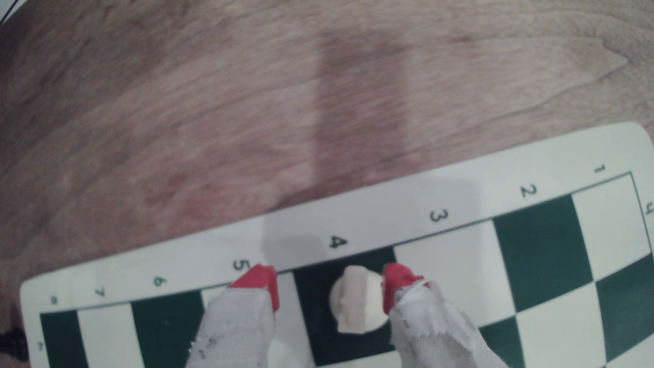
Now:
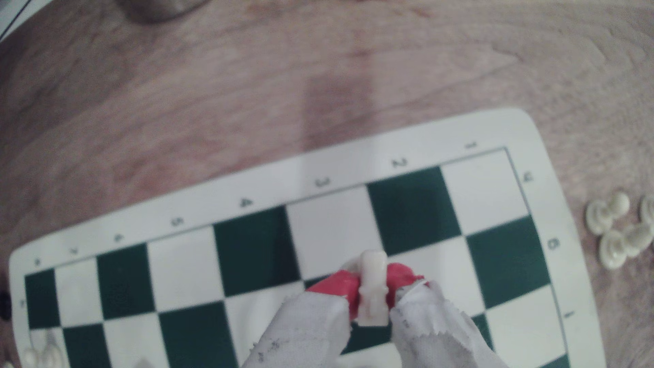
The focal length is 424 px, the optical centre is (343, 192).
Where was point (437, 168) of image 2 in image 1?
[569, 197]
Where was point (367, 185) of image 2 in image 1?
[494, 220]
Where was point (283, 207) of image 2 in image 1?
[390, 248]
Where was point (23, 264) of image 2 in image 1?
[37, 301]
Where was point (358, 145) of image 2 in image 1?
[479, 164]
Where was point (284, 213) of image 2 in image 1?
[391, 257]
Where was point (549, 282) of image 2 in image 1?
out of view
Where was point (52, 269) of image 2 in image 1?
[74, 311]
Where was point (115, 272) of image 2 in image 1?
[160, 325]
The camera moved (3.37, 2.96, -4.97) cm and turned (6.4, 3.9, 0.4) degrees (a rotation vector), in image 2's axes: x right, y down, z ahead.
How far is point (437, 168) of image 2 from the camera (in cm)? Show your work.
Match in image 1: (569, 197)
Lens distortion: too large to triangulate
Estimated depth ≈ 20.0 cm
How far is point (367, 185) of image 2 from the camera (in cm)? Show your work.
Match in image 1: (494, 220)
Lens distortion: too large to triangulate
Estimated depth ≈ 19.8 cm
